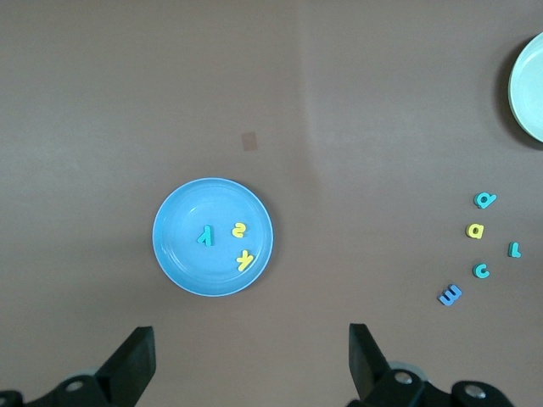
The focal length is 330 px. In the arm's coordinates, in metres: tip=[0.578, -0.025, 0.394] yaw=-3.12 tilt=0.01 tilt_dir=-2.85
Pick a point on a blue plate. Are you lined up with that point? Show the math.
Blue plate: pixel (200, 245)
Going straight down, the gripper lands at: (267, 225)
Error right in the picture: about -0.114 m
Error up in the picture: about -0.035 m
Picture right, in the arm's axes = (cos(yaw), sin(yaw)) = (cos(-3.12), sin(-3.12)) = (-1.000, -0.022)
Picture up, in the arm's axes = (-sin(yaw), cos(yaw)) = (0.022, -1.000)
Move = error right * picture right + error up * picture up = -0.114 * (-1.000, -0.022) + (-0.035) * (0.022, -1.000) = (0.113, 0.038) m
Goal = tip + move = (0.578, -0.025) + (0.113, 0.038) = (0.691, 0.013) m
Length of the move = sqrt(0.113^2 + 0.038^2) = 0.119 m
Lined up (within 0.02 m)? 0.119 >= 0.02, so no
